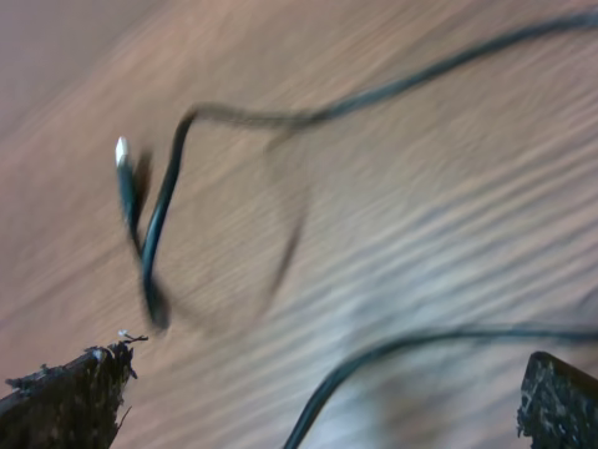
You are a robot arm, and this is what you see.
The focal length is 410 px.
Tell me how far into the scene pixel (x=390, y=41) sits, measured from the camera. (in millimetres) No need to be exact. Answer in a sentence. Answer: It's 207 mm away.
depth from camera for pixel (x=561, y=69)
(in millimetres) No need to be exact. Answer in a sentence. Answer: That's 164 mm.
How much farther from the viewer is pixel (x=121, y=268) than pixel (x=542, y=377), in millimetres? No need to be exact. Tell me briefly. Answer: 169 mm more distance.
Give me the direct distance from pixel (x=54, y=61) to pixel (x=390, y=41). (in millimetres) No need to be exact. Tell me briefly. Answer: Approximately 271 mm.
